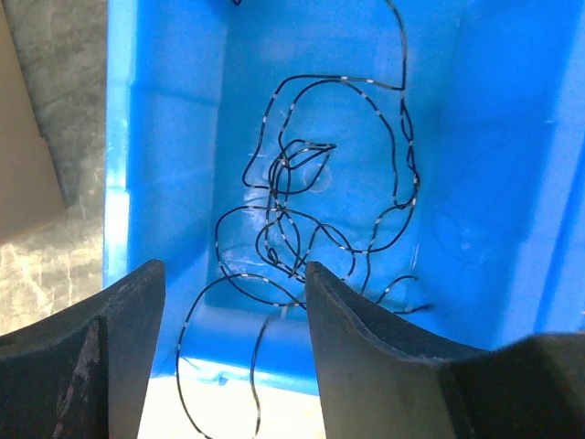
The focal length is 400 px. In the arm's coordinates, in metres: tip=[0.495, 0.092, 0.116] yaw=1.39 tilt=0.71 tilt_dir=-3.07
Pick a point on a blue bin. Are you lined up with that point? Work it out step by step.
Blue bin: at (510, 247)
Where the gripper would land if it went straight down: (272, 219)
Gap right in the picture ≈ 0.098 m
Gap up in the picture ≈ 0.010 m, after correcting for the viewing angle (in raw pixels, the point is below the landing spot)
Picture right, in the arm's axes = (cos(yaw), sin(yaw)) = (cos(1.39), sin(1.39)) = (0.180, 0.984)
Picture up, in the arm's axes = (-sin(yaw), cos(yaw)) = (-0.984, 0.180)
Move = gap right * picture right + gap up * picture up = 0.098 * (0.180, 0.984) + 0.010 * (-0.984, 0.180) = (0.008, 0.098) m
Target = tip + move = (0.495, 0.092) + (0.008, 0.098) = (0.503, 0.190) m
Distance to move = sqrt(0.008^2 + 0.098^2) = 0.098 m
Lined up (within 0.02 m)? 0.098 >= 0.02, so no
